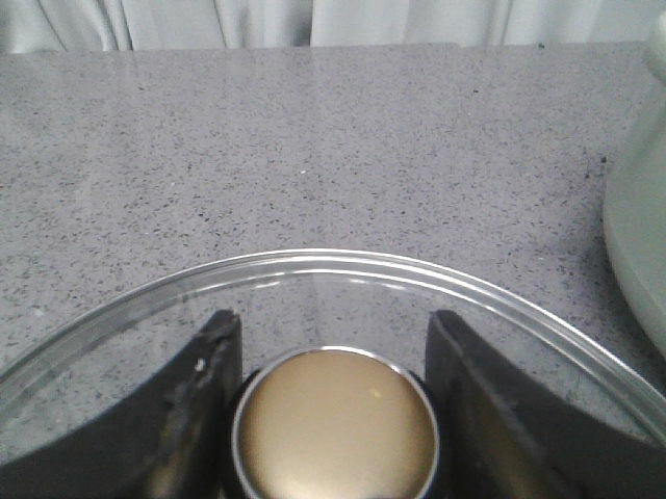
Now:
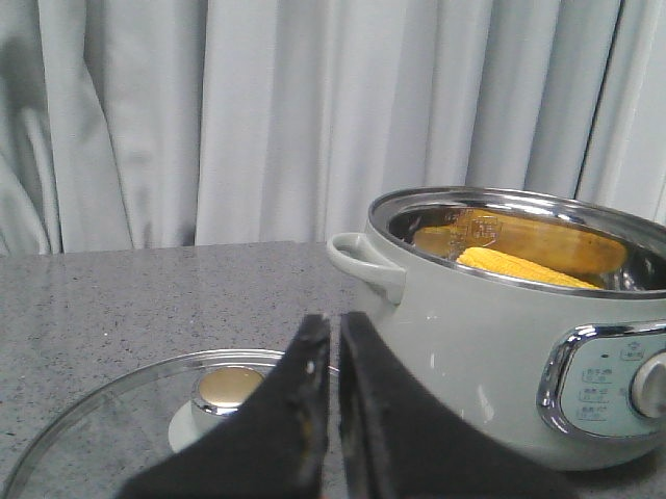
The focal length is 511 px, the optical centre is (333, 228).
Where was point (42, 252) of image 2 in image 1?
[105, 48]
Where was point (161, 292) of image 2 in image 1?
[260, 118]
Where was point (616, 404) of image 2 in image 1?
out of view
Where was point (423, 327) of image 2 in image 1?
out of view
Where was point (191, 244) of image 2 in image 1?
[306, 44]
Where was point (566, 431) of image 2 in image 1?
out of view
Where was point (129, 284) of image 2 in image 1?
[215, 102]
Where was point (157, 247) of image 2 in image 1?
[258, 47]
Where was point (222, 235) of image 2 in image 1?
[350, 31]
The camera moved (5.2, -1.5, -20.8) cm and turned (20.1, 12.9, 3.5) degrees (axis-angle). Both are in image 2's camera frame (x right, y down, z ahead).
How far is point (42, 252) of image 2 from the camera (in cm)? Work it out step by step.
In image 1: (105, 48)
Lens distortion: small
Without the rotation = (105, 48) rotated by (-20.1, -12.9, -3.5) degrees = (-39, 242)
Parallax in x = -39 - 42 = -81 px
Pixels from centre = -39 - 333 = -372 px
Depth = (focal length * move right - pixels from centre * move ahead) / parallax = (511 * 5.2 - (-372) * (-20.8)) / (-81) = (2657.2 - 7737.6) / (-81) = -5080.4 / (-81) = 62.7 cm
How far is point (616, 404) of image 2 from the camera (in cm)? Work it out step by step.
In image 1: out of view, so can't triangulate
Estimated depth ≈ 30.0 cm
